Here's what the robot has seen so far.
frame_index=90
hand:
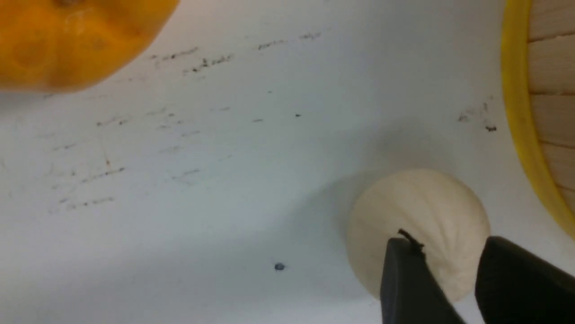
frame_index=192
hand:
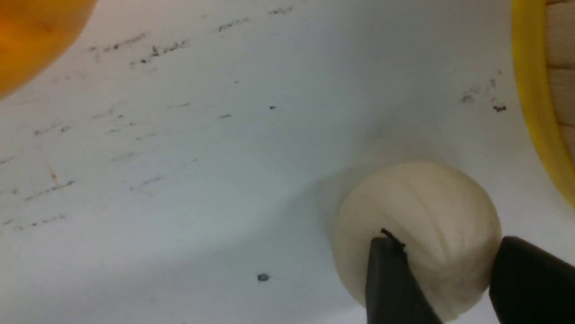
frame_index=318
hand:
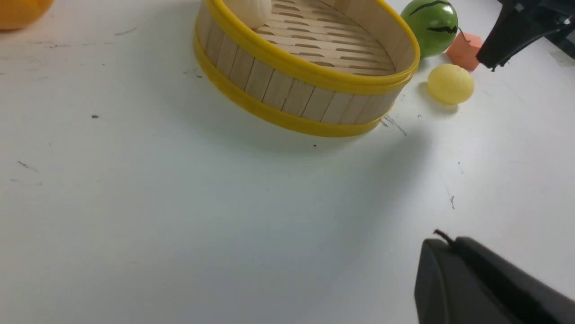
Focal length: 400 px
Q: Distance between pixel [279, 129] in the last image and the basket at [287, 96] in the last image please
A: 34 millimeters
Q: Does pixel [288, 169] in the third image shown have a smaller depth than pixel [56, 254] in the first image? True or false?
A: False
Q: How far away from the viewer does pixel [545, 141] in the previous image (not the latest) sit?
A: 139 millimeters
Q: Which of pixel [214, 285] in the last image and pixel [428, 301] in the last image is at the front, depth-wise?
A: Pixel [428, 301] in the last image
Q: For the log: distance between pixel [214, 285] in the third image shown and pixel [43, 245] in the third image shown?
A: 99 millimeters
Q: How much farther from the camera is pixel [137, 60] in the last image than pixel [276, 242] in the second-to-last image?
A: 210 millimeters
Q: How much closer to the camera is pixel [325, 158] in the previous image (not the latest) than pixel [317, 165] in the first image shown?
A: 23 millimeters
